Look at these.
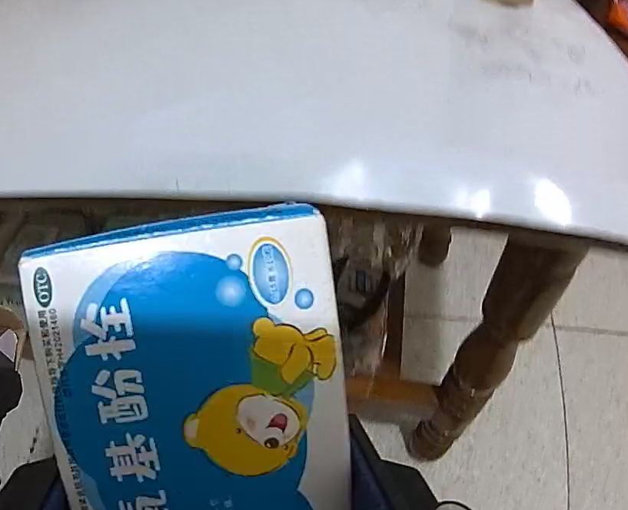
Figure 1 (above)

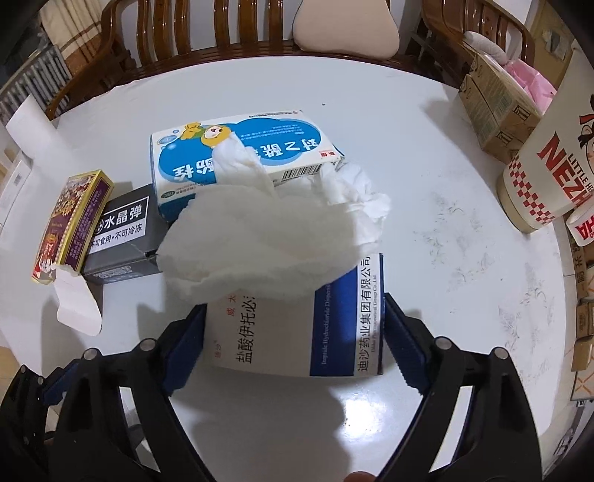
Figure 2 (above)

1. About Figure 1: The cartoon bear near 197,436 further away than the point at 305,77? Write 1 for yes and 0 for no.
0
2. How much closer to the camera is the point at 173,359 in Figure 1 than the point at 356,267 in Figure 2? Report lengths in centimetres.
2.4 cm
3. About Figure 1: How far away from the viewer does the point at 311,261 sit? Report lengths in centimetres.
roughly 8.9 cm
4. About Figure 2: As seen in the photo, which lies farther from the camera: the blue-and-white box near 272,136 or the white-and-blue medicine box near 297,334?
the blue-and-white box
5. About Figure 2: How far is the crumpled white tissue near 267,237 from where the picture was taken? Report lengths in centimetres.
roughly 8.0 cm
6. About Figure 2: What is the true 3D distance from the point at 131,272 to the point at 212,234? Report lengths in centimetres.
roughly 8.0 cm
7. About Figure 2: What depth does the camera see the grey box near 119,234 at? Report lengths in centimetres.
roughly 10.7 cm
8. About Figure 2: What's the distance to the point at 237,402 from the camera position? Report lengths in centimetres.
roughly 9.6 cm
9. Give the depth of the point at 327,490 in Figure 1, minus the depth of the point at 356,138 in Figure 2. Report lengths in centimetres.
-7.5 cm
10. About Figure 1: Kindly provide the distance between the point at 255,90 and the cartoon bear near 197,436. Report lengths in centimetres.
roughly 19.8 cm
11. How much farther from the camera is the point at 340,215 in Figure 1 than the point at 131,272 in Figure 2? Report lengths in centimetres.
8.5 cm
